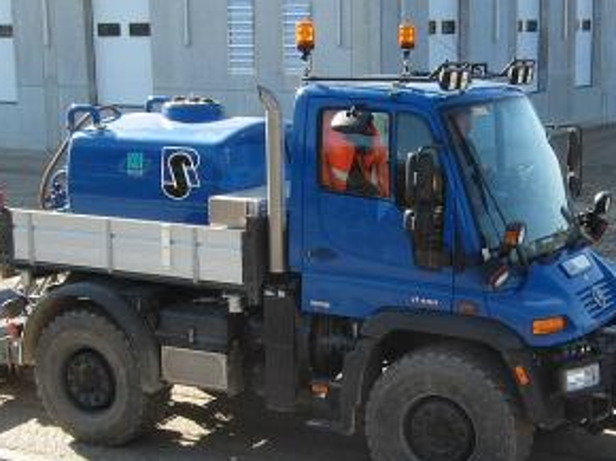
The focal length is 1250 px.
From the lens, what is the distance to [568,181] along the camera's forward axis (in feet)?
27.9

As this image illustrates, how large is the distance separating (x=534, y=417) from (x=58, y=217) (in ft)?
12.2

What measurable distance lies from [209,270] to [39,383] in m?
1.80

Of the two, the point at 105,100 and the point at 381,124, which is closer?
the point at 381,124

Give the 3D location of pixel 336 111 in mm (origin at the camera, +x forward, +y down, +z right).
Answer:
(7860, -737, 182)

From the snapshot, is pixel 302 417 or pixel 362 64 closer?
pixel 302 417

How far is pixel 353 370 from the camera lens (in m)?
7.89

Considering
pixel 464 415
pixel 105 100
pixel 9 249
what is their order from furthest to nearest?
pixel 105 100, pixel 9 249, pixel 464 415

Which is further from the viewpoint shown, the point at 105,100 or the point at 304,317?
the point at 105,100

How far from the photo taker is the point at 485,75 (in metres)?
8.87

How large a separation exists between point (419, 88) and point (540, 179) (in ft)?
3.27

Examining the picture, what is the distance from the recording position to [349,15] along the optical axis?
23694 mm

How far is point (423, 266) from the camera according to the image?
24.6 ft

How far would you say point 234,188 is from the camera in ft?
28.5

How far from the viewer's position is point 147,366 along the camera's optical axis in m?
8.72

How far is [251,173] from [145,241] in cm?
88

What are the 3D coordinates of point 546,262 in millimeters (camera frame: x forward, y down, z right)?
(7701, 195, 1488)

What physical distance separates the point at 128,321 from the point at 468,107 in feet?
9.29

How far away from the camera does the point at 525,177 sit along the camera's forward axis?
7.91m

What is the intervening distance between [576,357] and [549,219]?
0.98 m

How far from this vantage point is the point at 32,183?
23.7m

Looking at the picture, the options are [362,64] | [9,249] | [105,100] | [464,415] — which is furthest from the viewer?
[105,100]

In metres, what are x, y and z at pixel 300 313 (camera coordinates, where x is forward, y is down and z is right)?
(8.20, 0.54, -0.05)
